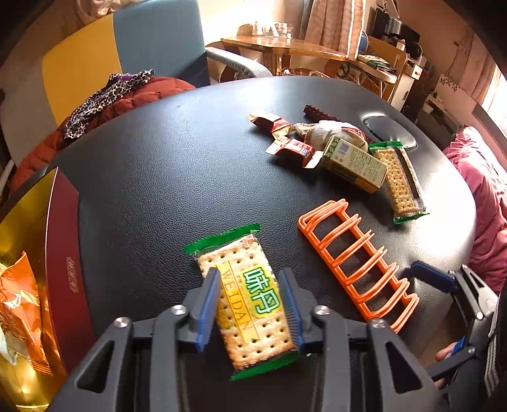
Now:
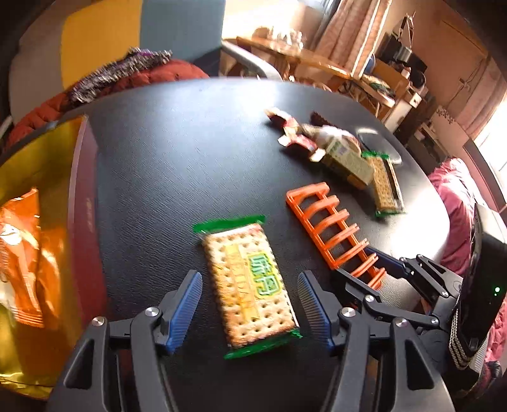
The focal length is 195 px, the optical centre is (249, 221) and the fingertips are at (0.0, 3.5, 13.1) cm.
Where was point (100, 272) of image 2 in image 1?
[88, 321]
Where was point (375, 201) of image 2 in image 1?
[392, 205]
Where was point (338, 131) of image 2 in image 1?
[338, 124]
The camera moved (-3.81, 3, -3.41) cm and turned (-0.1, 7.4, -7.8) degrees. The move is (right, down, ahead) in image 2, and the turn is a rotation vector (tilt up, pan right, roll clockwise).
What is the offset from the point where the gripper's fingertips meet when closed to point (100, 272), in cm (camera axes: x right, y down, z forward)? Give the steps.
Same point in image 1: (88, 321)
Lens distortion: too large to triangulate
Depth ~ 12.2 cm
Right of the camera ~ -12.2 cm
Down from the camera ~ 4.1 cm
Offset = (right, down, depth) - fingertips = (-12.2, 4.1, 12.2) - (0.0, 3.5, 13.1) = (-12.2, 0.6, -0.9) cm
Between the fingers? no
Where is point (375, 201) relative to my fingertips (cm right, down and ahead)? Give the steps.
Same point in image 1: (392, 205)
Lens distortion: too large to triangulate
Depth ~ 23.3 cm
Right of the camera ~ 17.9 cm
Down from the camera ~ -2.9 cm
Offset = (right, down, depth) - fingertips = (17.9, -2.9, 23.3) - (0.0, 3.5, 13.1) = (17.9, -6.4, 10.2) cm
Between the fingers? no
